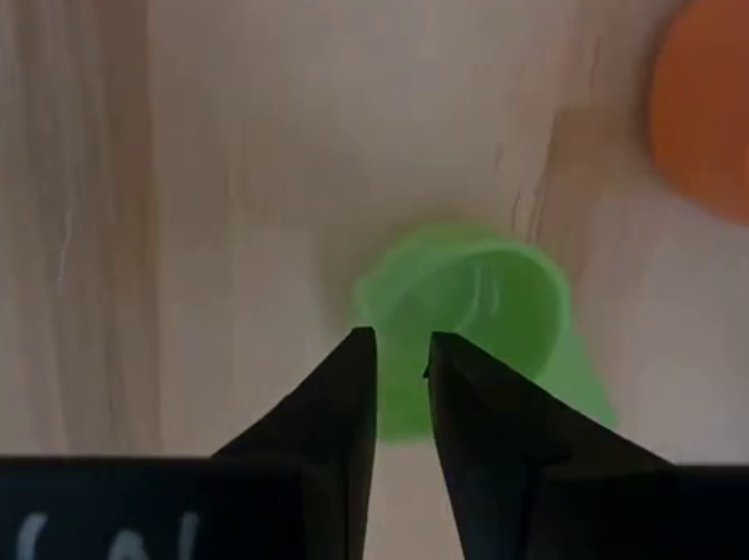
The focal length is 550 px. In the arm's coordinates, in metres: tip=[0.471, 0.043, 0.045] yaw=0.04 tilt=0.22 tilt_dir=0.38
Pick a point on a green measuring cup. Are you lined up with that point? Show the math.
Green measuring cup: at (468, 318)
Spot straight below the gripper: (367, 292)
Offset right in the picture ≈ 0.029 m
Offset up in the picture ≈ -0.009 m
Picture right, in the arm's axes = (cos(yaw), sin(yaw)) = (cos(0.04), sin(0.04)) = (0.999, 0.040)
Picture up, in the arm's axes = (-sin(yaw), cos(yaw)) = (-0.040, 0.999)
Move = offset right × picture right + offset up × picture up = 0.029 × (0.999, 0.040) + (-0.009) × (-0.040, 0.999) = (0.029, -0.008) m
Target = tip + move = (0.471, 0.043) + (0.029, -0.008) = (0.500, 0.035) m
Distance to move = √(0.029² + (-0.008)²) = 0.030 m
Lined up (within 0.02 m)? 0.030 ≥ 0.02, so no
